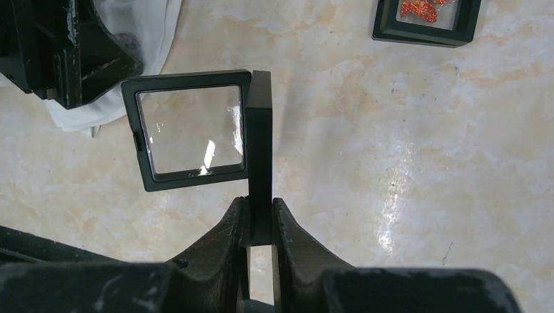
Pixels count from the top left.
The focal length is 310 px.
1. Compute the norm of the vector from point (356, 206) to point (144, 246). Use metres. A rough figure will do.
roughly 0.22 metres
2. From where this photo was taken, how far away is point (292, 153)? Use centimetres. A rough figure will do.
I'd estimate 28 centimetres.
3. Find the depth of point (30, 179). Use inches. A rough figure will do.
13 inches, roughly.
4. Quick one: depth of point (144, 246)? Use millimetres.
Somewhere near 315 millimetres.
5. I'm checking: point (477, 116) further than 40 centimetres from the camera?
nope
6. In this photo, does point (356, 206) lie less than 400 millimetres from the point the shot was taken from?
yep
